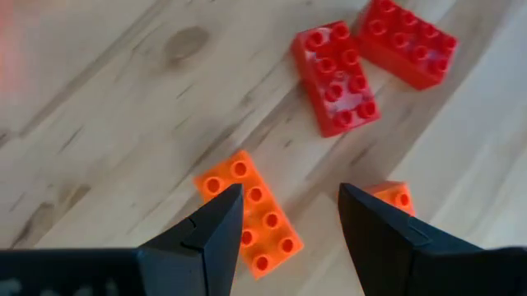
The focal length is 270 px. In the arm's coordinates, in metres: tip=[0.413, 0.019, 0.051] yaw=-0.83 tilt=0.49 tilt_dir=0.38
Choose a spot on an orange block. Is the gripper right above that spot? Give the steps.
Orange block: at (272, 242)
Where the gripper would land: (268, 187)
Offset right in the picture ≈ -0.002 m
Offset up in the picture ≈ -0.028 m
Picture right, in the arm's axes = (cos(yaw), sin(yaw)) = (cos(-0.83), sin(-0.83)) = (0.675, -0.738)
Picture up, in the arm's axes = (-sin(yaw), cos(yaw)) = (0.738, 0.675)
Move = offset right × picture right + offset up × picture up = -0.002 × (0.675, -0.738) + (-0.028) × (0.738, 0.675) = (-0.022, -0.017) m
New position = tip + move = (0.413, 0.019) + (-0.022, -0.017) = (0.391, 0.002) m
Length of the move = √((-0.022)² + (-0.017)²) = 0.028 m
Lined up (within 0.02 m)? 0.028 ≥ 0.02, so no
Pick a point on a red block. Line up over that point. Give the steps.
Red block: at (324, 52)
Where the gripper would land: (268, 187)
Offset right in the picture ≈ 0.028 m
Offset up in the picture ≈ 0.079 m
Picture right, in the arm's axes = (cos(yaw), sin(yaw)) = (cos(-0.83), sin(-0.83)) = (0.675, -0.738)
Picture up, in the arm's axes = (-sin(yaw), cos(yaw)) = (0.738, 0.675)
Move = offset right × picture right + offset up × picture up = 0.028 × (0.675, -0.738) + 0.079 × (0.738, 0.675) = (0.077, 0.033) m
New position = tip + move = (0.413, 0.019) + (0.077, 0.033) = (0.490, 0.052) m
Length of the move = √(0.077² + 0.033²) = 0.084 m
Lined up before the move (within 0.02 m)? 0.084 ≥ 0.02, so no
